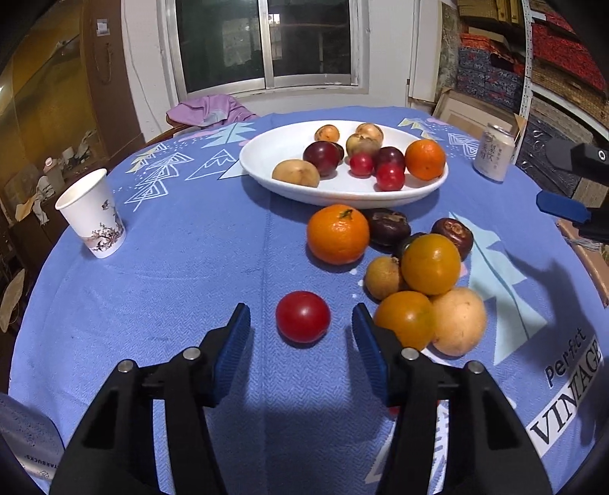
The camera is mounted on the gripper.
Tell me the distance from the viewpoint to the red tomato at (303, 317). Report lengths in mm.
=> 121
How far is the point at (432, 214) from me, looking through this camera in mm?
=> 218
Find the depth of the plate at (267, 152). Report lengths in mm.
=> 298
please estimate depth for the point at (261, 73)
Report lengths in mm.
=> 1094
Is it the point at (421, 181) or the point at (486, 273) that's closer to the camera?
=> point at (486, 273)
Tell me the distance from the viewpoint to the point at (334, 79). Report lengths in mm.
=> 1174
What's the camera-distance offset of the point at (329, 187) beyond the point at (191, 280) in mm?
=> 68
